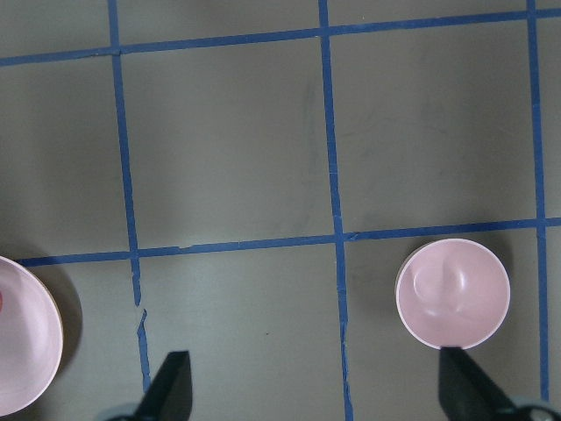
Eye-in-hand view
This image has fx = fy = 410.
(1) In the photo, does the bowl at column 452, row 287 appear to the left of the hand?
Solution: No.
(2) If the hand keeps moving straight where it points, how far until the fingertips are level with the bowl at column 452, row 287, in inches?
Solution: 12.4 inches.
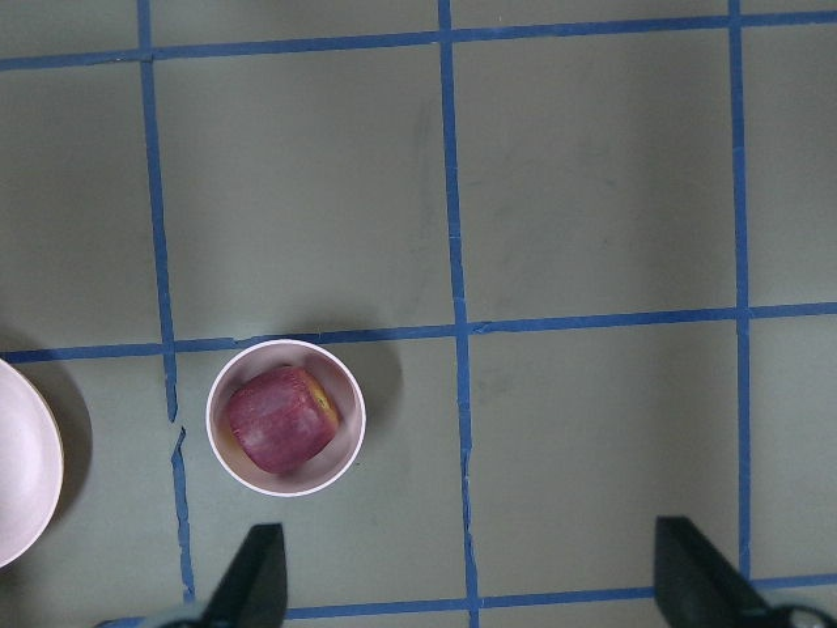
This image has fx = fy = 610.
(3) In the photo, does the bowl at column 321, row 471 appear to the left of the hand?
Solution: Yes.
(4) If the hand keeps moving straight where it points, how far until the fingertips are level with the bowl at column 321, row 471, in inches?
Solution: 12.0 inches.
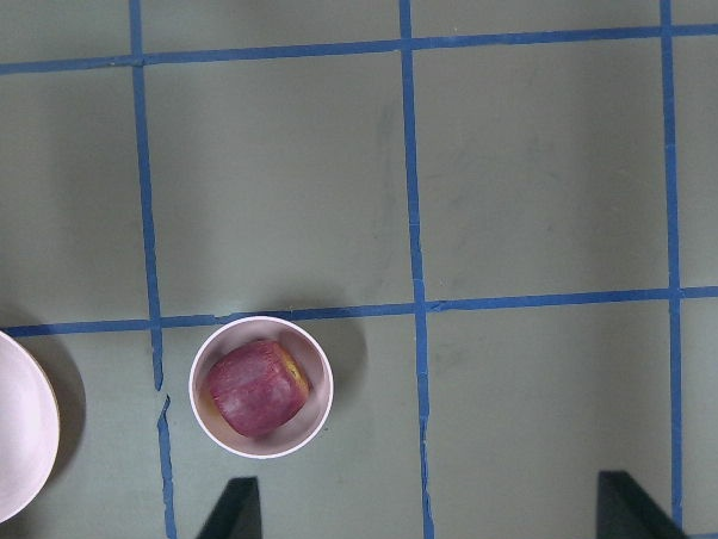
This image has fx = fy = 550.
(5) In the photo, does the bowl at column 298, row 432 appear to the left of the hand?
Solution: Yes.
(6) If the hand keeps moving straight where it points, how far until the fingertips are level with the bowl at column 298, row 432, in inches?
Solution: 12.3 inches.
